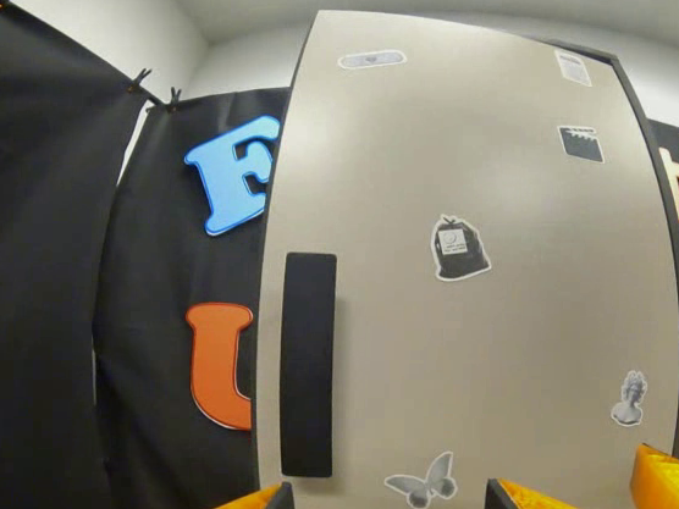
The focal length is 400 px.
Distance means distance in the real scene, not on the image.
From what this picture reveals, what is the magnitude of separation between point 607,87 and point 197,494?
1114 millimetres

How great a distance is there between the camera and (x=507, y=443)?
0.23m

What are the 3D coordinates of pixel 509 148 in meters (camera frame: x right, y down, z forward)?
(0.147, -0.114, 0.317)

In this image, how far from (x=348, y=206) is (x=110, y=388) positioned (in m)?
0.87

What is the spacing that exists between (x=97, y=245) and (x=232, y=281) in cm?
43.5

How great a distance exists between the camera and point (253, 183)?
37.82 inches

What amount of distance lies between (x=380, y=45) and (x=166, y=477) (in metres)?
1.01

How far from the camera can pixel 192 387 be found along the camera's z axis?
0.77 meters

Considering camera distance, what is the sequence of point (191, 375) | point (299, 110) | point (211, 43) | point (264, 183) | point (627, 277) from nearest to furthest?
1. point (627, 277)
2. point (299, 110)
3. point (191, 375)
4. point (264, 183)
5. point (211, 43)

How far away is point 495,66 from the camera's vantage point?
357 mm

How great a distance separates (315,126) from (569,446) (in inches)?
14.57

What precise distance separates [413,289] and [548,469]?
194 mm

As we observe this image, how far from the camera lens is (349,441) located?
241mm

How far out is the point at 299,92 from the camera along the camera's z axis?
347 mm

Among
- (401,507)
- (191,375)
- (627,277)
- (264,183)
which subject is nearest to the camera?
(401,507)

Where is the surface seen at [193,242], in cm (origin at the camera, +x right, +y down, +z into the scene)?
(-35.9, -4.4, 91.6)

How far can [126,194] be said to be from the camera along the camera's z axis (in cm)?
100.4

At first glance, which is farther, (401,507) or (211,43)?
(211,43)

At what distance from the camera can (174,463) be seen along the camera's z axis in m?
0.72

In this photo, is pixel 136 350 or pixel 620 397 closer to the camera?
pixel 620 397

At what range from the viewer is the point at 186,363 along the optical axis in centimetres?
80.0

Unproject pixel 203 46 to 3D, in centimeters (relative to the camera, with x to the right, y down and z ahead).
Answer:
(-74.3, -124.6, 167.7)
